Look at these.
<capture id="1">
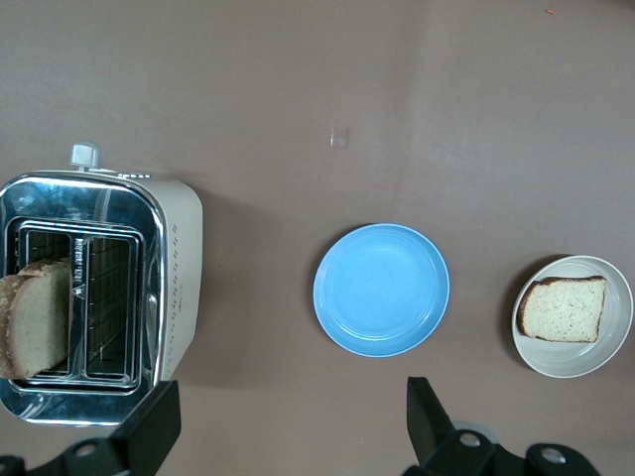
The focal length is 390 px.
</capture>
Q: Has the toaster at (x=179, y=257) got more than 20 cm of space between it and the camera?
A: yep
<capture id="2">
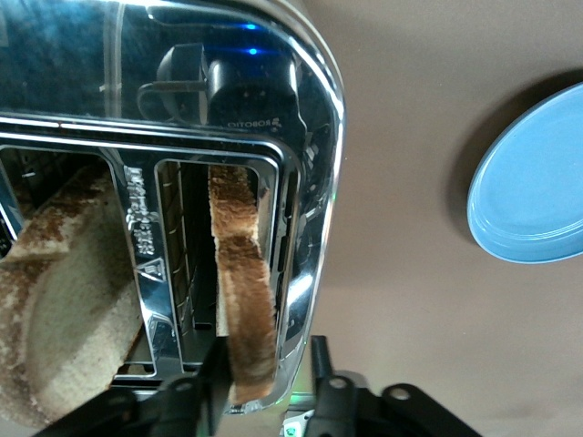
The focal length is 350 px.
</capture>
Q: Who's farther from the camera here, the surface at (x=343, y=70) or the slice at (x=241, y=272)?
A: Probably the surface at (x=343, y=70).
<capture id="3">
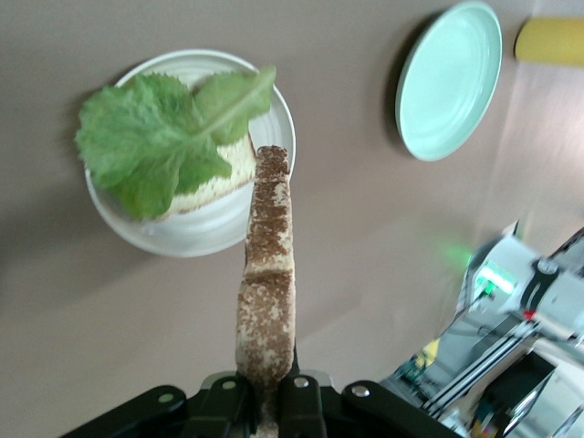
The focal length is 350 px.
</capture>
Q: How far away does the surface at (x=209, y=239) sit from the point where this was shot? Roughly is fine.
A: The camera is 39 cm from the surface at (x=209, y=239).
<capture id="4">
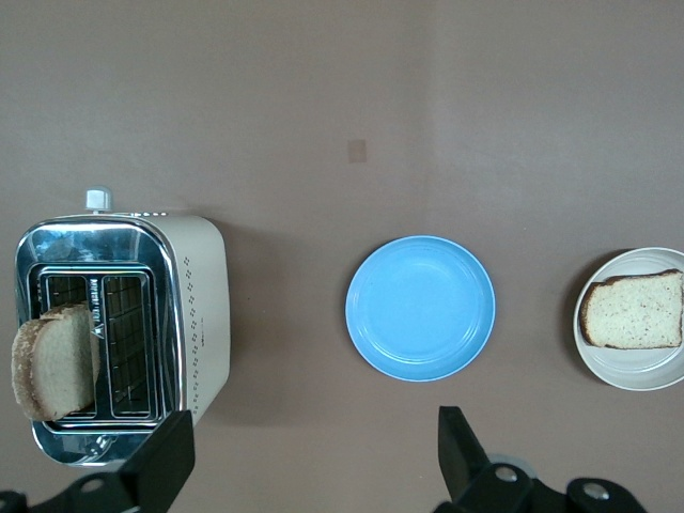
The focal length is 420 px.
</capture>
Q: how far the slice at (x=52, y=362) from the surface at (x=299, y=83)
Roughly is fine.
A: Close to 41 cm.
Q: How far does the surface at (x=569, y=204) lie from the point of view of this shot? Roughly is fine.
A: About 55 cm.
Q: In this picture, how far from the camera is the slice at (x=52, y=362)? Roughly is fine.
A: Its depth is about 36 cm.
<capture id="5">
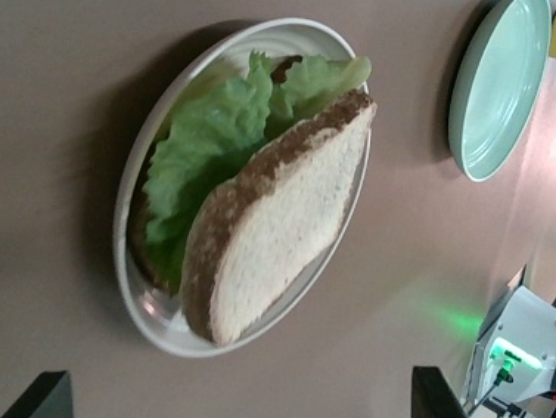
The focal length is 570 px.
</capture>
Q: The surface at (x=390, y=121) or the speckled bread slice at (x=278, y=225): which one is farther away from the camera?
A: The surface at (x=390, y=121) sits farther back.
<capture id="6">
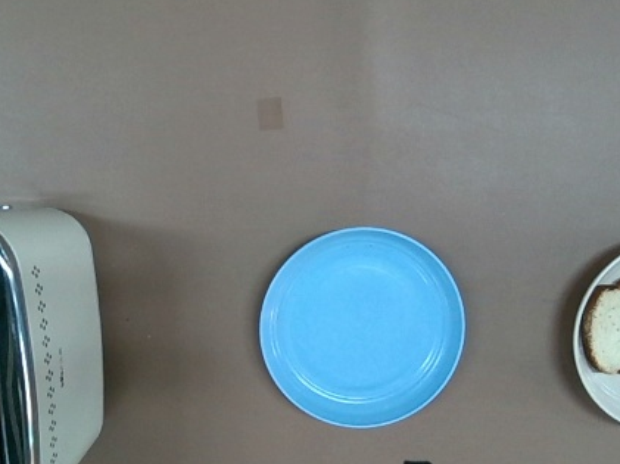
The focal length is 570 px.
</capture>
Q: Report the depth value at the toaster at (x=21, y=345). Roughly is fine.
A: It's about 38 cm away.
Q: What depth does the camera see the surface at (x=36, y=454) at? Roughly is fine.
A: Maybe 39 cm.
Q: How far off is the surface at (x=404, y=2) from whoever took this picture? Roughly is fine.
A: About 56 cm from the camera.
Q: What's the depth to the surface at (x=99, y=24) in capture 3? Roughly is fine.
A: It's 26 cm away.
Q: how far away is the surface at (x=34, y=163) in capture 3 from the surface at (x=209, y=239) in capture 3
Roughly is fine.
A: Close to 17 cm.
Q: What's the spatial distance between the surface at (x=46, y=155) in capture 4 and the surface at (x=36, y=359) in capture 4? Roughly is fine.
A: That's roughly 33 cm.
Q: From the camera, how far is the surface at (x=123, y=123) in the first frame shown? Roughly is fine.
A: That's 50 cm.
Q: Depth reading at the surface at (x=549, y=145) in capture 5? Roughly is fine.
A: I'd say 87 cm.
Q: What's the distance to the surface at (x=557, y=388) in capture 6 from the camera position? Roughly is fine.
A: It's 59 cm away.
